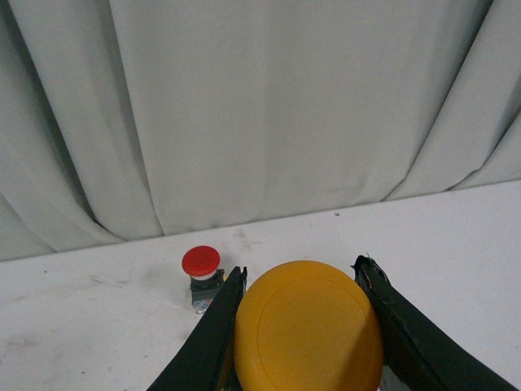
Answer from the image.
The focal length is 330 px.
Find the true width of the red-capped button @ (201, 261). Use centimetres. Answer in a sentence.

I'd put it at 3.7 cm.

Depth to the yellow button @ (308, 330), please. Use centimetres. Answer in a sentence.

Its depth is about 7.4 cm.

